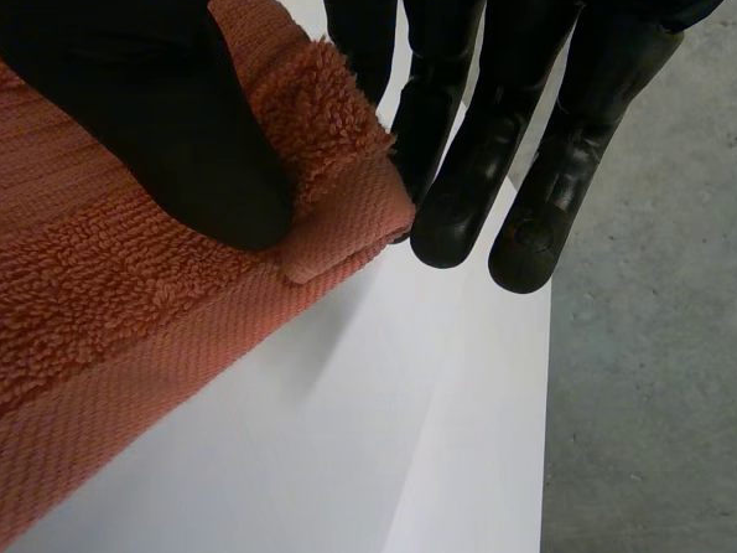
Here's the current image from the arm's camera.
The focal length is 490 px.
The distance between the camera and point <705, 29> comes out to 17.6 in.
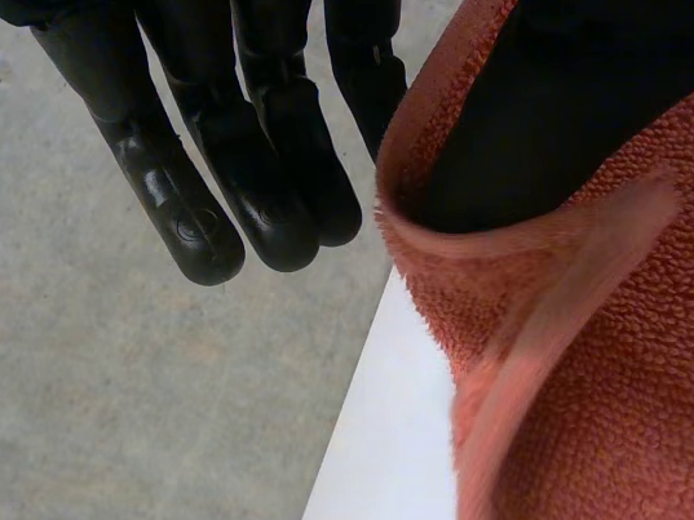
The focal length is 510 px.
The distance between the camera and point <52, 413> comes out to 17.8 in.
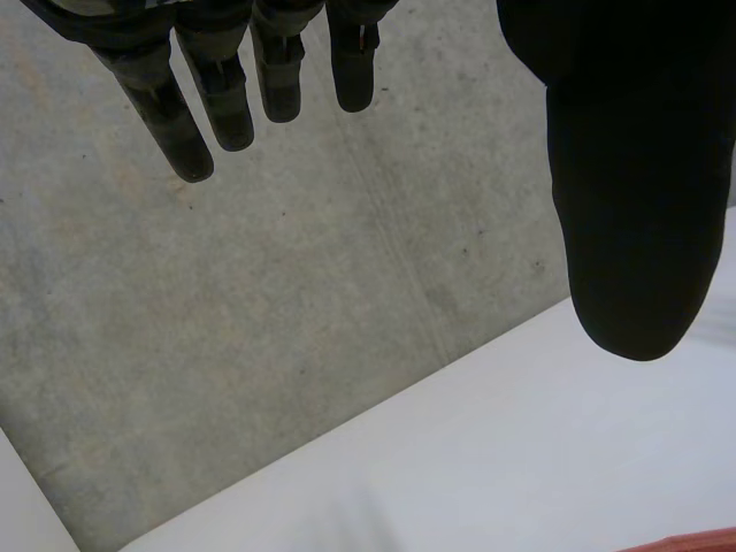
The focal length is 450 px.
The distance between the camera and point <493, 260> comes out to 28.9 in.
